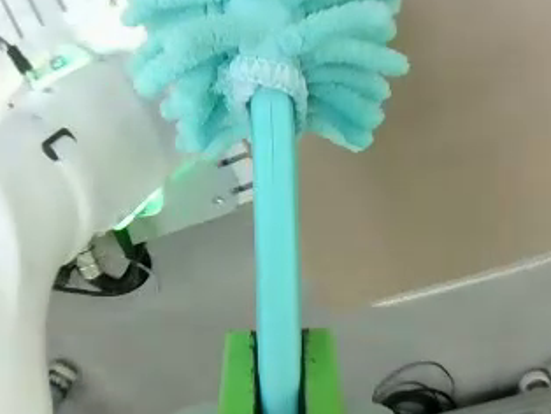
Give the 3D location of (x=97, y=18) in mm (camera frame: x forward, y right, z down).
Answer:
(577, -168, -180)

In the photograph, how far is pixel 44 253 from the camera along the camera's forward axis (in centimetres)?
36.9

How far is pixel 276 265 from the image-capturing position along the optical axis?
0.127 meters

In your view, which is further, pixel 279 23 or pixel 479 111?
pixel 479 111

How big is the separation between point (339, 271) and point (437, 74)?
0.163 m

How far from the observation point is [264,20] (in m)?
0.133

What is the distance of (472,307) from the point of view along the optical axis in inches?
53.68

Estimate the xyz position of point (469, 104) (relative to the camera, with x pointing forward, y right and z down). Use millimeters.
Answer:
(385, 122, -63)

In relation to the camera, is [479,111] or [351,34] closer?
[351,34]

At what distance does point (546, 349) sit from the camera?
53.08 inches

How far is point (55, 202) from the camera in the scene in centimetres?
39.2

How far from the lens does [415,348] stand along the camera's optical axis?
147.0 centimetres

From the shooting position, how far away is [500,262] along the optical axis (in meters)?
0.427

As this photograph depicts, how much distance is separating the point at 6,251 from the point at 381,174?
243mm

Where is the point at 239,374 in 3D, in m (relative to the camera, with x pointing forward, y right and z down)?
(0.123, -0.007, 0.033)

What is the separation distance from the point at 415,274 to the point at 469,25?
0.593 ft

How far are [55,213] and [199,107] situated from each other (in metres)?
0.276

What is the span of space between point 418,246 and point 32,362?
265 millimetres

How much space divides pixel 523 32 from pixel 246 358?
0.304 m

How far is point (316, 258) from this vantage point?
1.535ft
